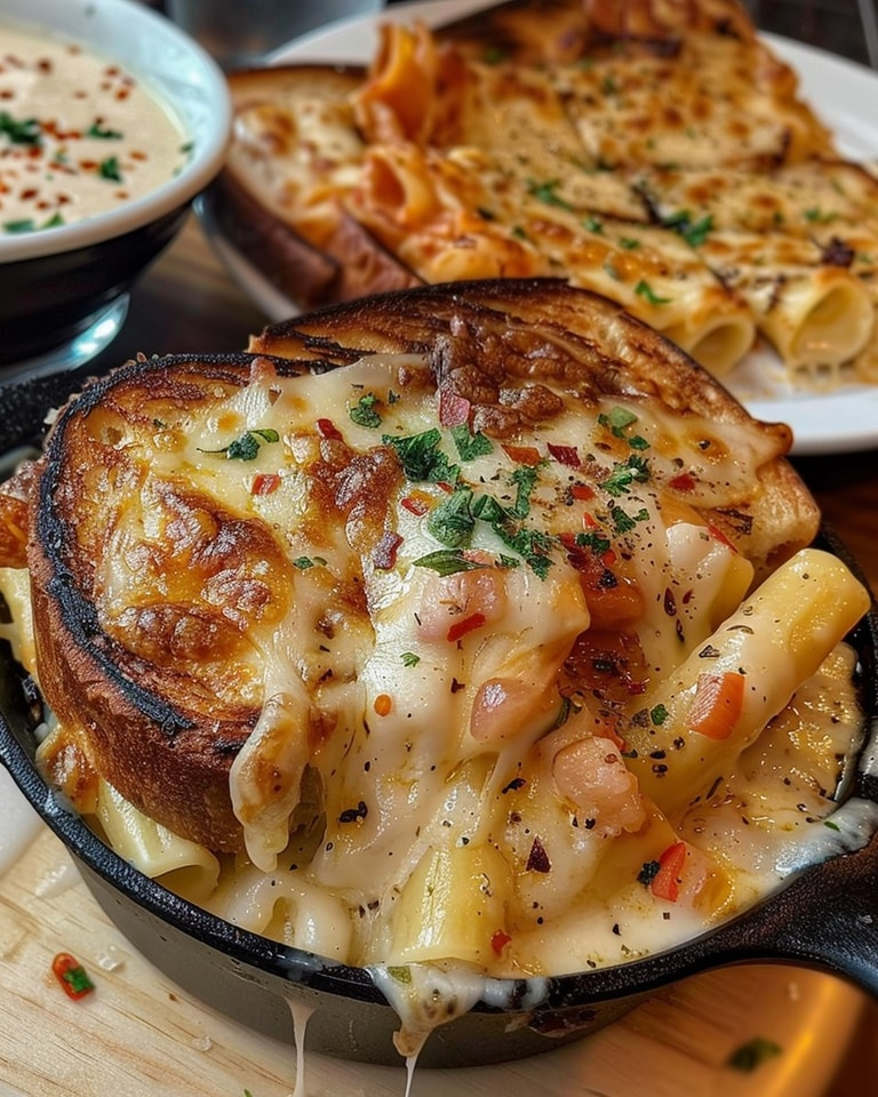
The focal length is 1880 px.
Width-wise, the rigatoni pasta tube @ (x=743, y=677) comes in at 0.016 m.
The actual length of the rigatoni pasta tube @ (x=743, y=677) is close to 0.048 m.
Based on the photo, the length of the toasted bread slice @ (x=319, y=503) is estimated at 0.116 m.
